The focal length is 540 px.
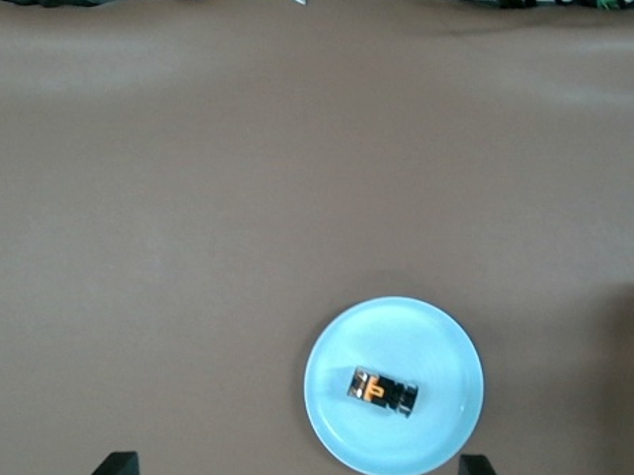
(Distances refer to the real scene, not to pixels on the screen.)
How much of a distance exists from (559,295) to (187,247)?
0.40 meters

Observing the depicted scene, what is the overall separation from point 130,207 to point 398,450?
1.244 ft

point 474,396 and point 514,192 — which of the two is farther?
point 514,192

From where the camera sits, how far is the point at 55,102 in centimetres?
58.6

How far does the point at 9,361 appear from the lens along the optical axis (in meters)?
0.56

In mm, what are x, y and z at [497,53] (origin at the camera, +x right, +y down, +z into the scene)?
(200, -202, 606)

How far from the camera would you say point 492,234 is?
1.914 ft

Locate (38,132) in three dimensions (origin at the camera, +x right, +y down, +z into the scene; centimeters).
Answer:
(-29.2, -10.9, 58.2)

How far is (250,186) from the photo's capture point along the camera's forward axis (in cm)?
58.2

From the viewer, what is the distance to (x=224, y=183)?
22.89 inches

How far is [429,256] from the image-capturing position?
57.9 cm

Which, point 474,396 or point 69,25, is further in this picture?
point 69,25

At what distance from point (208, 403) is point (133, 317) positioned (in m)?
0.12

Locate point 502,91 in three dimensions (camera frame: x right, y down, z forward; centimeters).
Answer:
(20.3, -15.9, 60.1)

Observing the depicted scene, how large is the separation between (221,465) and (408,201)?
1.119 feet

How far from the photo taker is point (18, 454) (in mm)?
545

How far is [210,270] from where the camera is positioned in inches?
22.47

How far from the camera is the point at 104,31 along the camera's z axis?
1.956ft

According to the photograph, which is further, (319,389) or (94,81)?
(94,81)

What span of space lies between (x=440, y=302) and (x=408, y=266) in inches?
2.05

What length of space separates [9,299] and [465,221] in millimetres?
487
